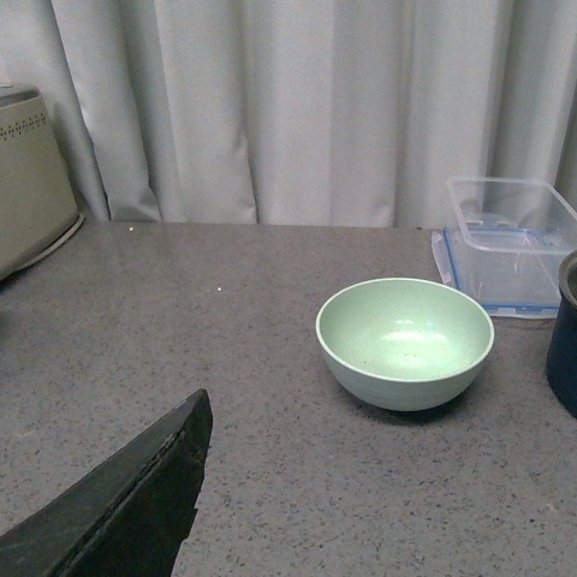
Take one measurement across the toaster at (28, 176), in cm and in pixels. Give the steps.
Actual span ~ 21.7 cm
Edge pixels: (28, 85), (28, 265)
Span in the image = 265 - 85 = 180 px
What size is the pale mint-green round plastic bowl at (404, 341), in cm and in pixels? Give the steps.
Actual span ~ 13.1 cm
Edge pixels: (321, 344), (492, 344)
Span in the image = 492 - 321 = 171 px
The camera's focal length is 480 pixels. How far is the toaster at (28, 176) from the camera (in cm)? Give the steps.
Distance from the camera = focal length * actual span / span in the image = 480 * 21.7 / 180 = 57.9 cm
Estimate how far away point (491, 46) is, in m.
0.572
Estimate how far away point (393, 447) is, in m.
0.346
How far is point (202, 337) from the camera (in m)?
0.466
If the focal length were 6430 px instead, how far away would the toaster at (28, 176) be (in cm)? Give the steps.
Distance from the camera = focal length * actual span / span in the image = 6430 * 21.7 / 180 = 775.2 cm
